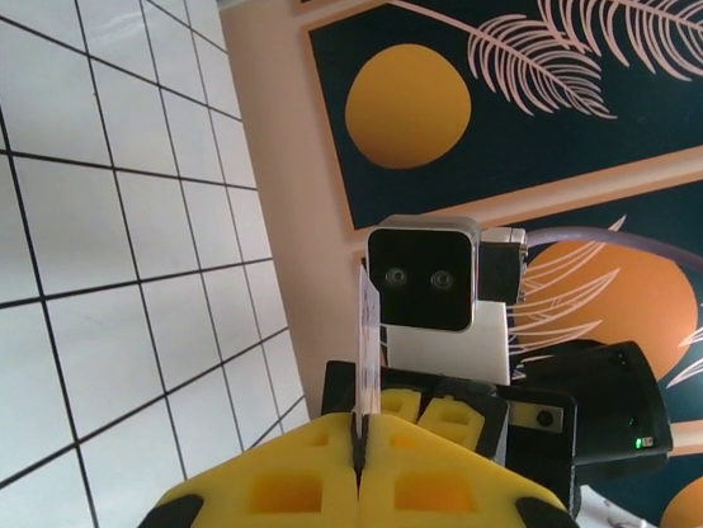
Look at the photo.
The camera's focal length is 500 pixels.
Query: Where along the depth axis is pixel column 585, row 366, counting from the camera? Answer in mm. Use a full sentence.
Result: From where the picture was taken, pixel column 585, row 366 is about 258 mm away.
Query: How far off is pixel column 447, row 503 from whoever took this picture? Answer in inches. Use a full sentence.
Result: The depth of pixel column 447, row 503 is 2.8 in.
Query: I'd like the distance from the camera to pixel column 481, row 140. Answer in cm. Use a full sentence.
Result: Pixel column 481, row 140 sits 69.9 cm from the camera.
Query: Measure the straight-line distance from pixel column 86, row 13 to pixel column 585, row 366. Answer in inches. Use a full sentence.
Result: The vector from pixel column 86, row 13 to pixel column 585, row 366 has a length of 18.9 in.
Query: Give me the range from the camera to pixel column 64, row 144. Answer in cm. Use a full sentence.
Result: The estimated depth of pixel column 64, row 144 from the camera is 37.9 cm.
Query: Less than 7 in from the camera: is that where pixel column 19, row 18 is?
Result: No.
